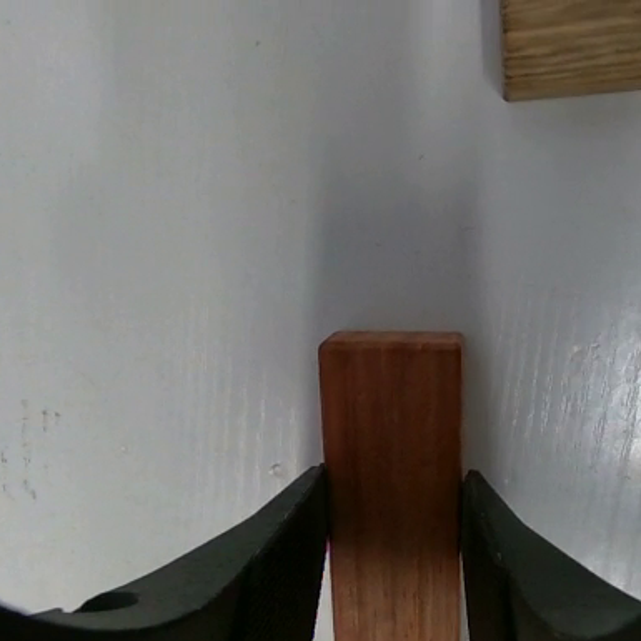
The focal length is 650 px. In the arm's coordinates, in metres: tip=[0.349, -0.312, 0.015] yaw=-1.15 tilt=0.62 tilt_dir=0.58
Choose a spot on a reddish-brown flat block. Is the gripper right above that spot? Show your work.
Reddish-brown flat block: pixel (390, 402)
Going straight down, the gripper lands at: (393, 481)
Offset right in the picture ≈ 0.001 m
Offset up in the picture ≈ 0.022 m
Picture right, in the arm's axes = (cos(yaw), sin(yaw)) = (cos(-1.15), sin(-1.15)) = (0.408, -0.913)
Picture up, in the arm's axes = (-sin(yaw), cos(yaw)) = (0.913, 0.408)
Move = offset right × picture right + offset up × picture up = 0.001 × (0.408, -0.913) + 0.022 × (0.913, 0.408) = (0.020, 0.008) m
Goal = tip + move = (0.349, -0.312) + (0.020, 0.008) = (0.369, -0.304) m
Distance to move = √(0.020² + 0.008²) = 0.022 m
Lined up (within 0.02 m)? 0.022 ≥ 0.02, so no
